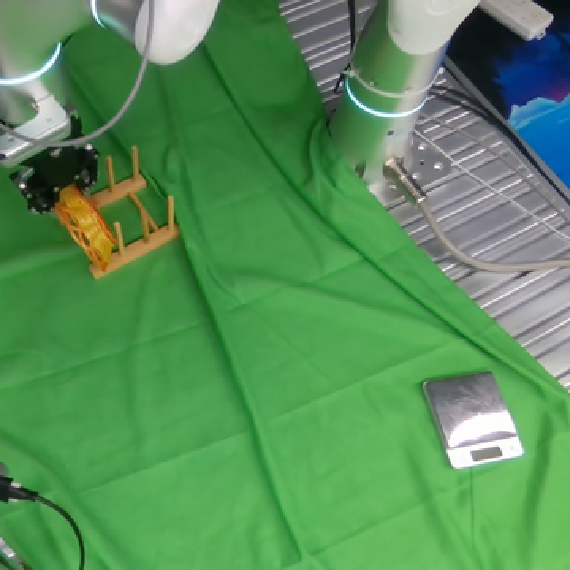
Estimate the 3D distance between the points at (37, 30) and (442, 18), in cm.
51.8
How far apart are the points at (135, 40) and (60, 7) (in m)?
0.077
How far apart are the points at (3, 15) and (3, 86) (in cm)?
10.7
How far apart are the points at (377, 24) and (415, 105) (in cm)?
15.9
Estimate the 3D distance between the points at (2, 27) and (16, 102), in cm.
10.6
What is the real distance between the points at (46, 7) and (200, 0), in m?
0.143
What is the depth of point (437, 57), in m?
0.999
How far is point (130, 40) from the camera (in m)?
0.694
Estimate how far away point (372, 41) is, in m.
0.992
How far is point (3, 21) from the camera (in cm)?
66.4
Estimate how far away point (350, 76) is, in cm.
107.9
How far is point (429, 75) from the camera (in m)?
1.027
